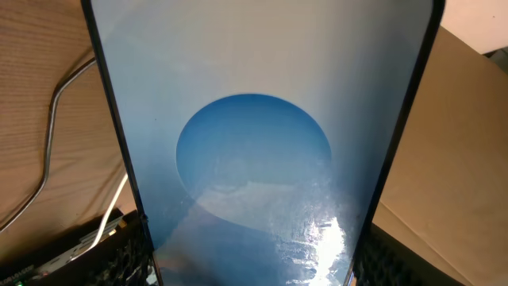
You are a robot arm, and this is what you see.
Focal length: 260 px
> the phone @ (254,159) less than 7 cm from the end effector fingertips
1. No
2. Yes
2
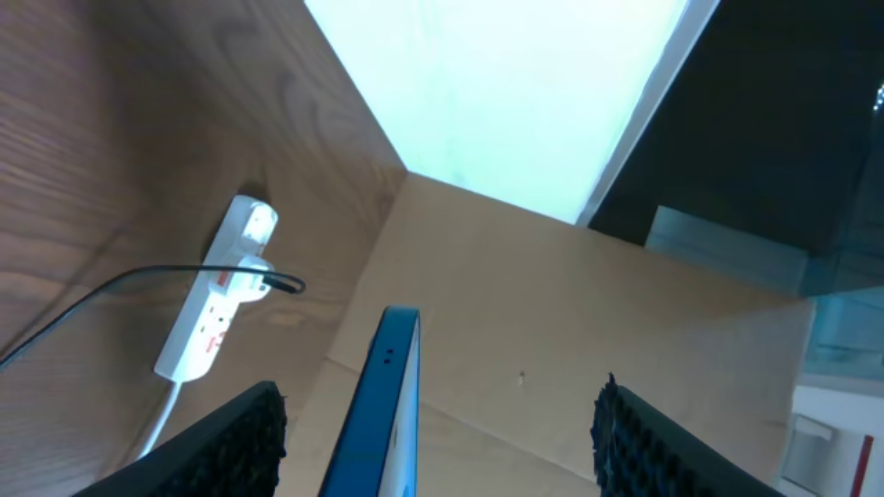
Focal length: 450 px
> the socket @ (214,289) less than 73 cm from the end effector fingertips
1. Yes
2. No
1
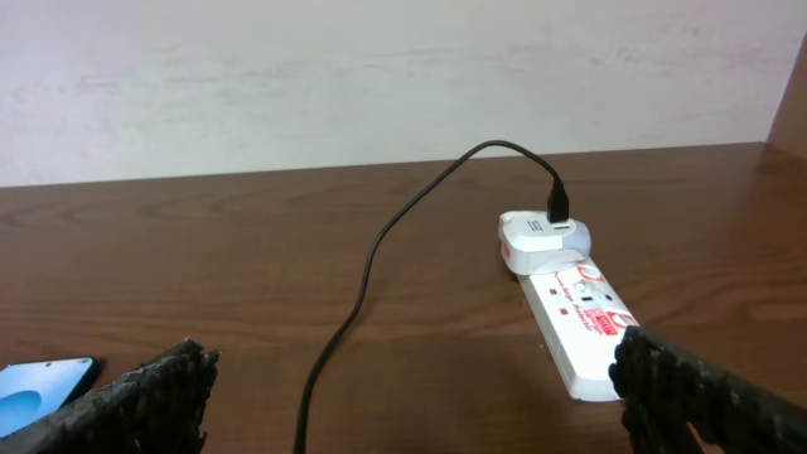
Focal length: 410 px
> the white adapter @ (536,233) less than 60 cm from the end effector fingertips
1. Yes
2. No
1
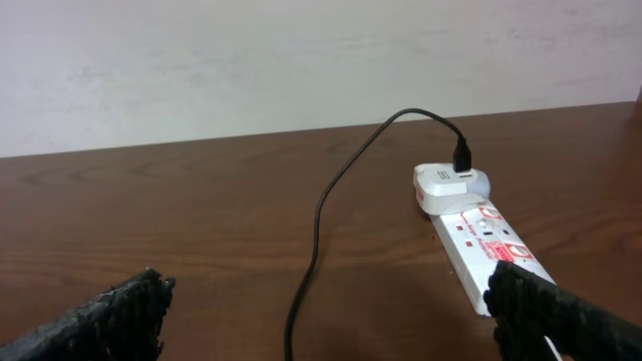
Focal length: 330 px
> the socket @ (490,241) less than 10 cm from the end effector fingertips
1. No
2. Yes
1
